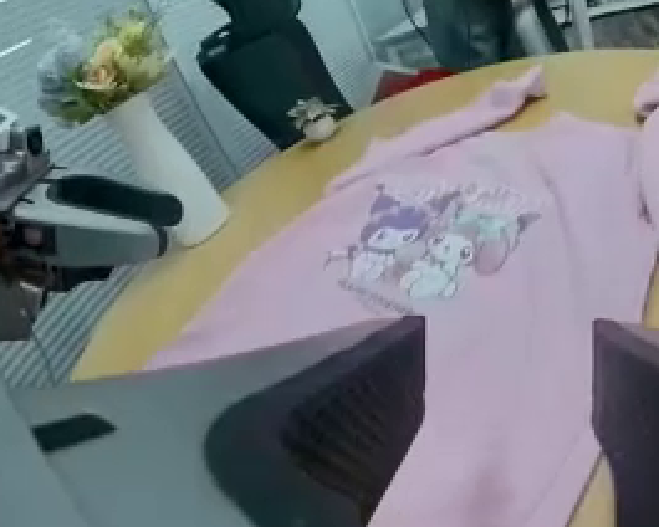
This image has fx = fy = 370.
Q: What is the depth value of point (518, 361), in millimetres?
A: 209 millimetres
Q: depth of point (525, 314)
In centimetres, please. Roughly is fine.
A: 23 centimetres
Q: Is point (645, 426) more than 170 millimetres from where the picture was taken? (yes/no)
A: no
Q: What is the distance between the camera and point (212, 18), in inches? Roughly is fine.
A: 46 inches
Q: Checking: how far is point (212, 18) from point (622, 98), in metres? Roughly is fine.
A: 1.29 metres
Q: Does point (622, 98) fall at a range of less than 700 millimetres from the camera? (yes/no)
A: yes
